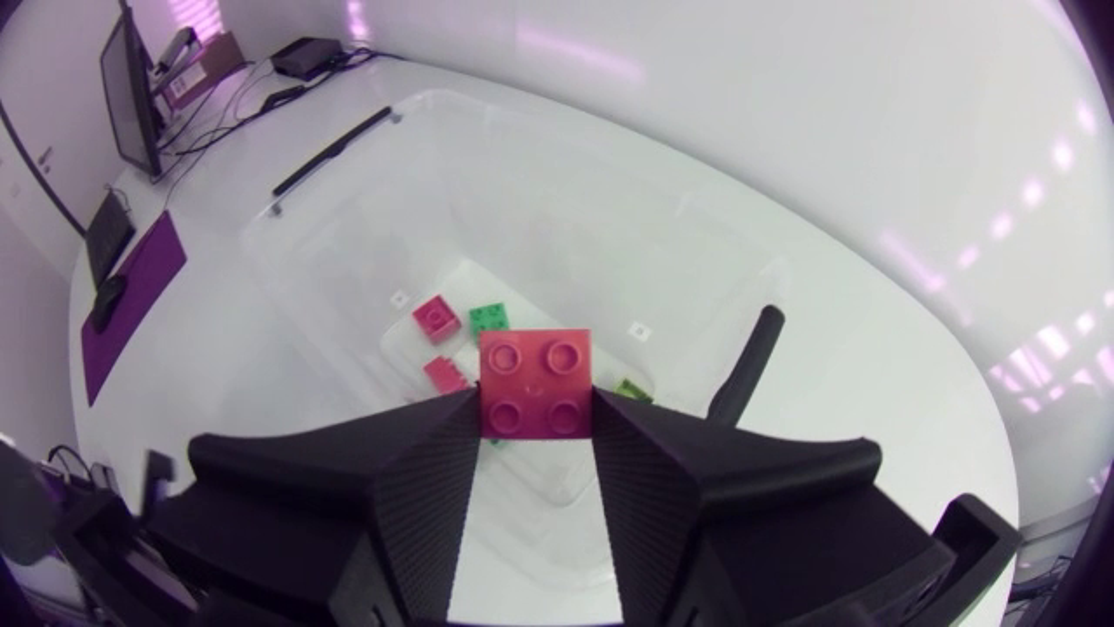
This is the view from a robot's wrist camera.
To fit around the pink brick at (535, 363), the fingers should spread 2.9 cm.
